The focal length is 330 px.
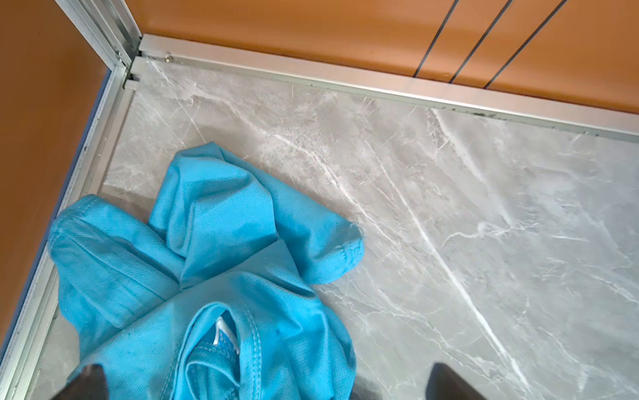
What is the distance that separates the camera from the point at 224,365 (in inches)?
7.71

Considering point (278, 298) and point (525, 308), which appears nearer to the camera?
point (278, 298)

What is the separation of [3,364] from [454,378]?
0.402m

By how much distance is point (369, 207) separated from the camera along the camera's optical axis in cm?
31.3

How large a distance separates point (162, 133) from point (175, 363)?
8.21 inches

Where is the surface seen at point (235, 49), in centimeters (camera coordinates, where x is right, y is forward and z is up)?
(-9.7, 36.1, 15.9)

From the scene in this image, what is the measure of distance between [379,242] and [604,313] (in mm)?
183

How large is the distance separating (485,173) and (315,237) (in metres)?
0.173

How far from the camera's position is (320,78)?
1.155 ft

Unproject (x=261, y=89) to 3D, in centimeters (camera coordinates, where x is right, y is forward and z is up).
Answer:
(-6.2, 33.4, 10.7)

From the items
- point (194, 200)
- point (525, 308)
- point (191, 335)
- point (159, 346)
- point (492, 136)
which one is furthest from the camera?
point (492, 136)

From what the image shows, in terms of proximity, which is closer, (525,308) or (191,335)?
(191,335)

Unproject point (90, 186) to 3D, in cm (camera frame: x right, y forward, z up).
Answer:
(-23.2, 30.2, 1.3)

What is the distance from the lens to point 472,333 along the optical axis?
0.961 ft

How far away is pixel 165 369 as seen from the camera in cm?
20.8

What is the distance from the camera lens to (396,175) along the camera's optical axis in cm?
32.2

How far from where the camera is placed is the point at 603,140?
34.8cm

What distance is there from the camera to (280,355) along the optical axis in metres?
0.212

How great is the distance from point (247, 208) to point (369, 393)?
16.9 centimetres

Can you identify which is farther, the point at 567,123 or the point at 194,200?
the point at 567,123

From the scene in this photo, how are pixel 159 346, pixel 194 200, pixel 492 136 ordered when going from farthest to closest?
pixel 492 136
pixel 194 200
pixel 159 346

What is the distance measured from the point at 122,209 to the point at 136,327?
102 mm

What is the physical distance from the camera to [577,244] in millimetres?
320
